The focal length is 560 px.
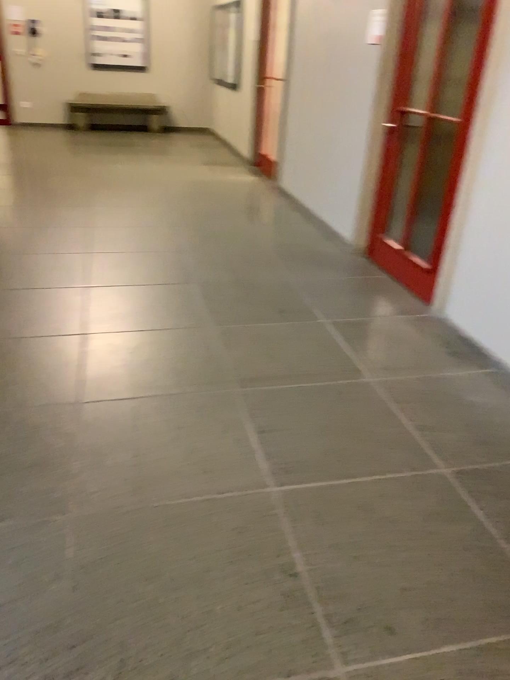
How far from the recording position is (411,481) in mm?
2115

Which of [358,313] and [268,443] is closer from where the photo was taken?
[268,443]

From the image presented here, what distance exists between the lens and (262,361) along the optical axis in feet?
9.47

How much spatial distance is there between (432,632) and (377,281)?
9.04ft

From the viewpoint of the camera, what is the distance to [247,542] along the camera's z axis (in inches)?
71.2

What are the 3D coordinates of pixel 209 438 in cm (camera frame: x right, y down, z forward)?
(-18, 43, 229)

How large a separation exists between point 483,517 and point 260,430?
0.90 meters

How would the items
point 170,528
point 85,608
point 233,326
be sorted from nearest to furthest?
point 85,608 → point 170,528 → point 233,326

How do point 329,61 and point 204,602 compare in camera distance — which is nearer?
point 204,602

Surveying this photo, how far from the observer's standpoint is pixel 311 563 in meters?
1.75

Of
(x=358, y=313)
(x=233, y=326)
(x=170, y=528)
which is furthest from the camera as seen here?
(x=358, y=313)

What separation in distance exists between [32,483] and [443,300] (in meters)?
2.44

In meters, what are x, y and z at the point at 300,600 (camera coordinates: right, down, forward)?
(0.13, 0.77, 1.63)

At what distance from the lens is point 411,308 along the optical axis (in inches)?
143

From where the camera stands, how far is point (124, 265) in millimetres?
3996

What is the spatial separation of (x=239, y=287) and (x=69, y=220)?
2.00 metres

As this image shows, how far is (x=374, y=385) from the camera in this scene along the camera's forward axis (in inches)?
107

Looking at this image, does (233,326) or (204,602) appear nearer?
(204,602)

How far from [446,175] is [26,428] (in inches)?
107

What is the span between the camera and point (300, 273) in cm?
405

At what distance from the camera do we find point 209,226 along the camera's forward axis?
498 cm

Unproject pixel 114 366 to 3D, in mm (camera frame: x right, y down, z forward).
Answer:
(-681, 166, 2740)

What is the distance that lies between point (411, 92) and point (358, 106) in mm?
544
